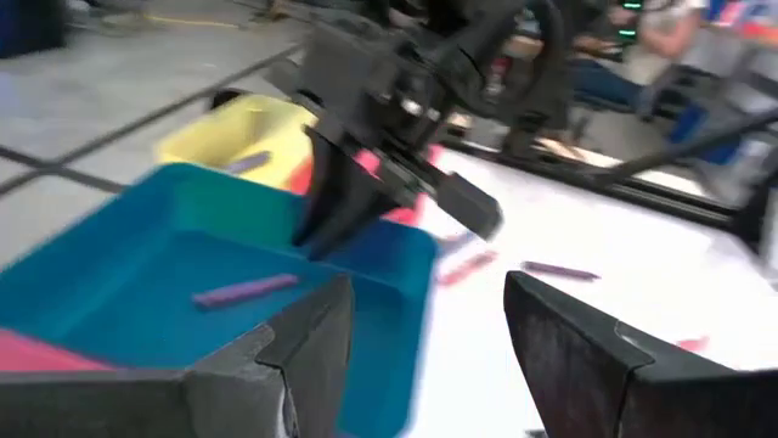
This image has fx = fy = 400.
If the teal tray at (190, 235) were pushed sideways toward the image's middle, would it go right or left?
right
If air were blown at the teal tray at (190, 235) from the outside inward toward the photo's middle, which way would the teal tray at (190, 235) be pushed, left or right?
right
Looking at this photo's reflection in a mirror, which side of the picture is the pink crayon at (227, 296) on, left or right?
right
